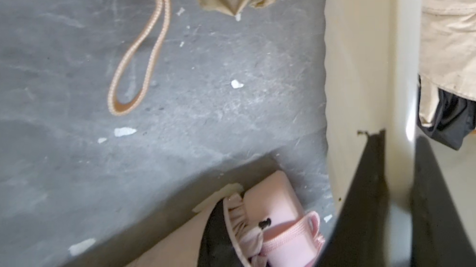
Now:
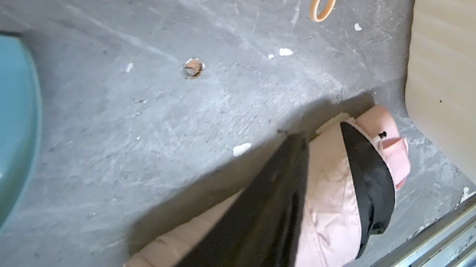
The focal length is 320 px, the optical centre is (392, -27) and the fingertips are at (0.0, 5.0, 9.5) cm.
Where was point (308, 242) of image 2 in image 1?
out of view
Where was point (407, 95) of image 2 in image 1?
[328, 148]
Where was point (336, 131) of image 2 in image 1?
[200, 223]
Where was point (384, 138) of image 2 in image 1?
[268, 227]
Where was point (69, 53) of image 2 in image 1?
out of view
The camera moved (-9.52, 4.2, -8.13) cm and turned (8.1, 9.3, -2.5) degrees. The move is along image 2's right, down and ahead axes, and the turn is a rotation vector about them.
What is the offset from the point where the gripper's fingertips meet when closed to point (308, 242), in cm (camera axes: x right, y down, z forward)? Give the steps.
In image 1: out of view, so can't triangulate
Depth by eye: about 17.4 cm
Right of the camera: about -4.6 cm
Down from the camera: about 13.8 cm
Offset = (right, down, depth) - fingertips = (-4.6, 13.8, 17.4) - (0.0, 5.0, 9.5) = (-4.6, 8.8, 7.9) cm
Between the fingers? no
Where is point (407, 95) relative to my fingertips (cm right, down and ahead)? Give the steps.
In image 1: (328, 148)
Lens distortion: small
Corrected for the turn = (328, 148) rotated by (-8.1, -9.3, 2.5) degrees = (252, 219)
Disparity in x = 252 - 407 = -155 px
Pixels from centre = 252 - 392 = -140 px
Depth = (focal length * move right - pixels from centre * move ahead) / disparity = (320 * (-9.52) - (-140) * (-8.13)) / (-155) = (-3046.4 - 1138.2) / (-155) = -4184.6 / (-155) = 27.0 cm
Right of the camera: about 1.2 cm
Down from the camera: about 9.7 cm
Offset = (right, down, depth) - fingertips = (1.2, 9.7, 27.0) - (0.0, 5.0, 9.5) = (1.2, 4.7, 17.5) cm
Between the fingers? no
